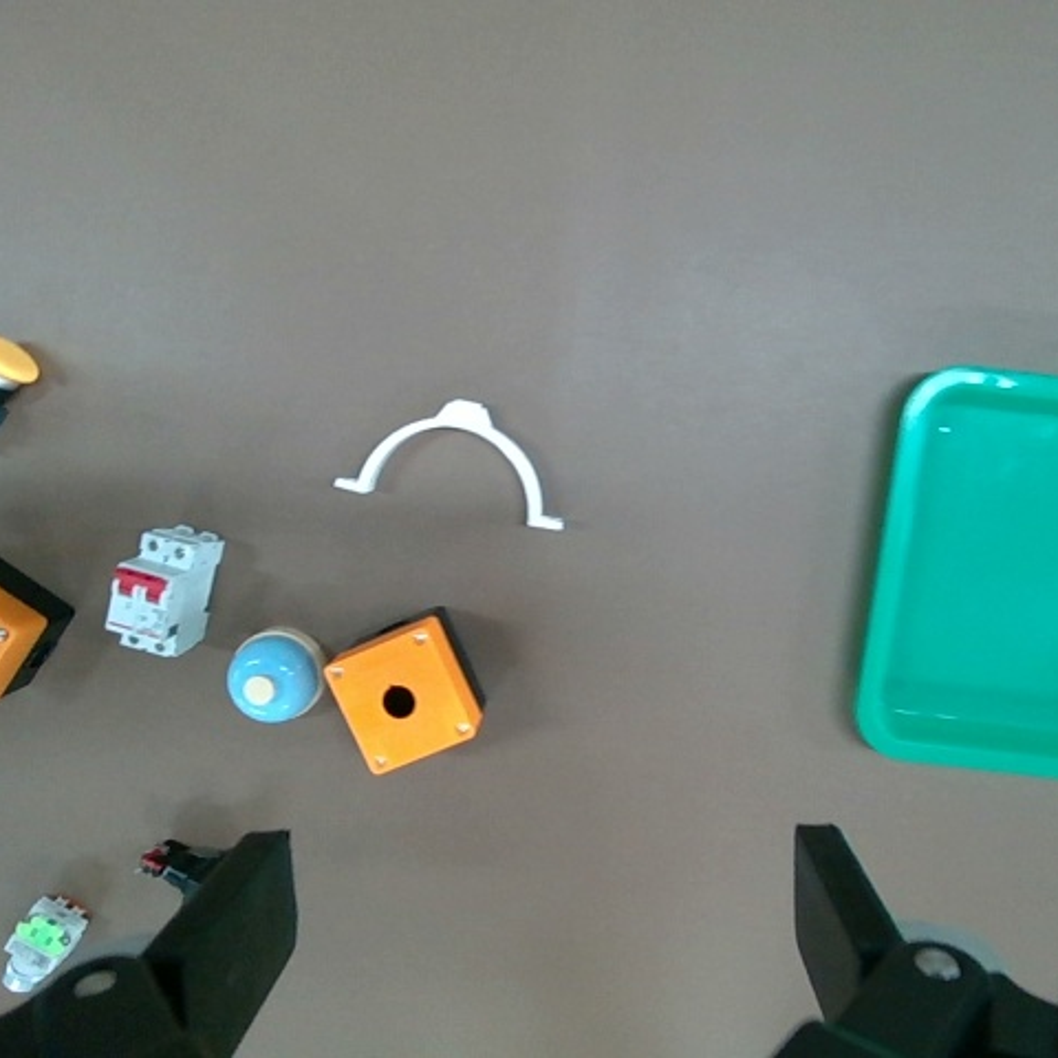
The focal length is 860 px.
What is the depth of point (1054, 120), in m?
0.54
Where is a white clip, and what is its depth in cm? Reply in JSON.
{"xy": [466, 417], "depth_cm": 56.0}
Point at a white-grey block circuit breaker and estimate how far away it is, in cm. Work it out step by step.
Pixel: (162, 589)
Edges: (112, 577), (207, 598)
Span in the image = √((207 - 112)² + (598 - 577)²) = 97 px
Actual span ≈ 6.3 cm
Distance from the camera = focal length × actual span / span in the image = 860 × 6.3 / 97 = 55.9 cm
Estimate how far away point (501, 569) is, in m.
0.59
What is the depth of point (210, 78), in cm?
54.7
